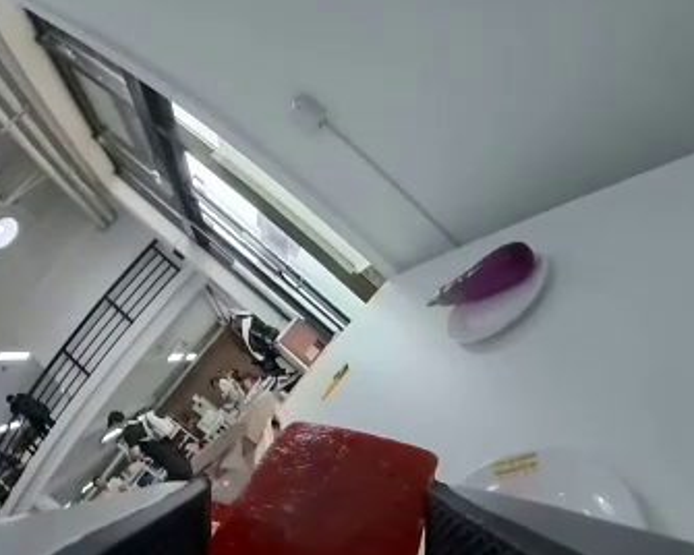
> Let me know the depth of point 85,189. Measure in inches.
It's roughly 157.3 inches from the lens.
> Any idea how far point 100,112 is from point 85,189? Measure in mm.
Straight line: 1595 millimeters.
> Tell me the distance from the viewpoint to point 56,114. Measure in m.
That's 2.599 meters.
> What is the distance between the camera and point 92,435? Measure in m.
Depth: 3.736 meters.
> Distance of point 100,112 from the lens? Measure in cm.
I'd estimate 302.7 centimeters.
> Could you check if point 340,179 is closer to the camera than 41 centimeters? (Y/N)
N
